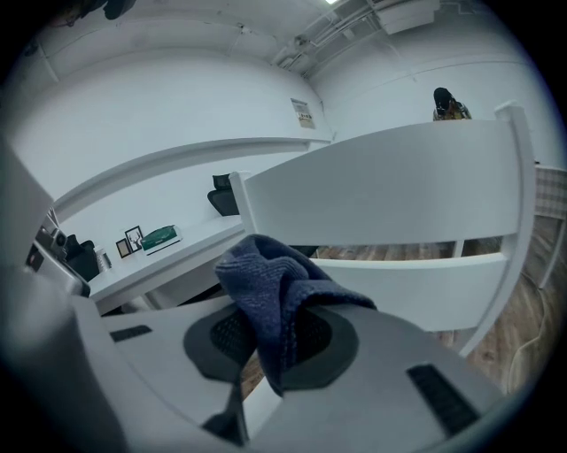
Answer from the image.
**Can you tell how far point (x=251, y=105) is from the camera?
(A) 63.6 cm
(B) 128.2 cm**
(B)

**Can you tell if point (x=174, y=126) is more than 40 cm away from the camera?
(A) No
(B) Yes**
(B)

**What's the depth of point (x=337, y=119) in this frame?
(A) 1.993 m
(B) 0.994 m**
(A)

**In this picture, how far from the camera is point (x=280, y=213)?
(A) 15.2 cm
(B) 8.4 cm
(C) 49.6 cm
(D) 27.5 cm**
(A)

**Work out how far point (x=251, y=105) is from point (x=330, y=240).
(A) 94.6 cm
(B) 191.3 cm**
(B)

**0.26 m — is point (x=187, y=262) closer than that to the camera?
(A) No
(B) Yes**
(A)

